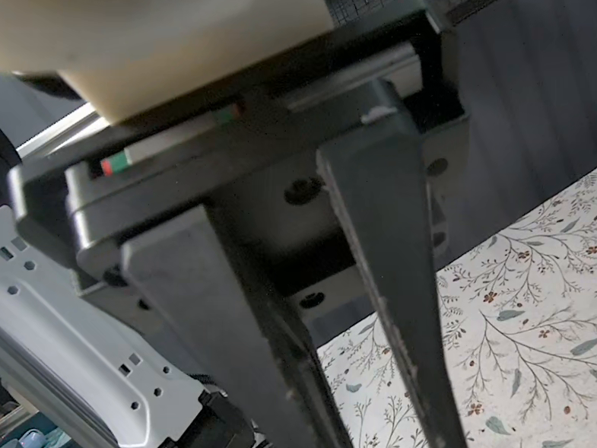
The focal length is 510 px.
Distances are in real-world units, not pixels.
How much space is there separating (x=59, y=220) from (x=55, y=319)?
0.303m

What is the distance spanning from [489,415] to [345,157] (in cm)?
39.9

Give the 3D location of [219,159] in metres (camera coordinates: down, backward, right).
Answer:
(-0.011, -0.113, -0.014)

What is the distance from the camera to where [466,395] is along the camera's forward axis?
46.4 centimetres

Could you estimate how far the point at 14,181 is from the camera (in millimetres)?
124

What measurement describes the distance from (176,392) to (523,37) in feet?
1.998

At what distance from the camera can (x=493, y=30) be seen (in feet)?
2.269

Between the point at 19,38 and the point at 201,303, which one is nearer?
the point at 19,38

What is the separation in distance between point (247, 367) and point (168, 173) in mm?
40

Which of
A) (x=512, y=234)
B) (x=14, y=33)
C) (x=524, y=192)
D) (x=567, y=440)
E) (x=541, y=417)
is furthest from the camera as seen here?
(x=524, y=192)

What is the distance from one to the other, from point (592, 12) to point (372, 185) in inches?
29.89

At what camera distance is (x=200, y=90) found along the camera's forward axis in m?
0.123

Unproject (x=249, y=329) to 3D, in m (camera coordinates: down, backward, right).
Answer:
(0.019, -0.100, -0.009)

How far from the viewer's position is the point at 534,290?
52.8cm

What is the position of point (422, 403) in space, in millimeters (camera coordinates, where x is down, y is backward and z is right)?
(32, -92, 24)

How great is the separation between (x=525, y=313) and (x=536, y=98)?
1.142 feet

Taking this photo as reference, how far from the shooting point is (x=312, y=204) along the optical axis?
0.123 metres

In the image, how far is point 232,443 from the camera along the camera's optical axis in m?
0.443

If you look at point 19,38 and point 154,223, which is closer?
point 19,38

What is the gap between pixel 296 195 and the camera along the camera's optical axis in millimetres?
121

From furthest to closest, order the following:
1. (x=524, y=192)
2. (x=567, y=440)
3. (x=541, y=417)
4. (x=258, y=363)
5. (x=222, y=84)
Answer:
1. (x=524, y=192)
2. (x=541, y=417)
3. (x=567, y=440)
4. (x=222, y=84)
5. (x=258, y=363)

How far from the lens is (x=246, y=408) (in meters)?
0.098

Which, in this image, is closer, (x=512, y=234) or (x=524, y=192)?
(x=512, y=234)
